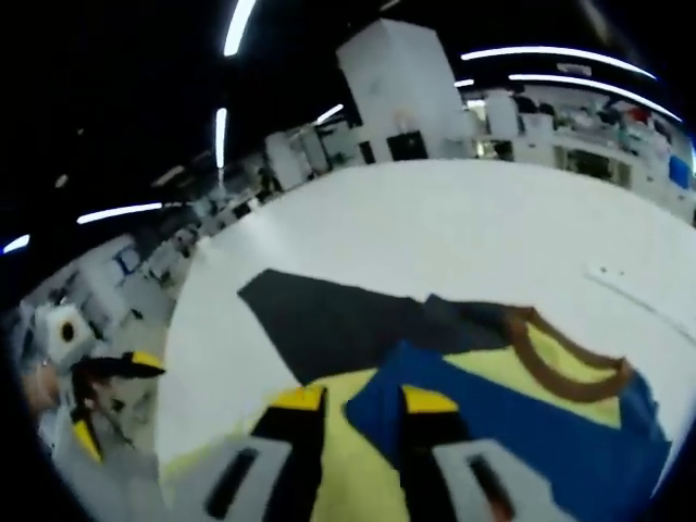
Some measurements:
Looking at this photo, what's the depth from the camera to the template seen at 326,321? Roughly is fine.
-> 1 ft.
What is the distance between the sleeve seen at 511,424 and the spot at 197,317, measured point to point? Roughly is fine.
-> 2 ft.
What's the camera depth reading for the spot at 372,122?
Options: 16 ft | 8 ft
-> 8 ft
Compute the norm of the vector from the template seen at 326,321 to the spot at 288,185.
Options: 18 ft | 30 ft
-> 18 ft
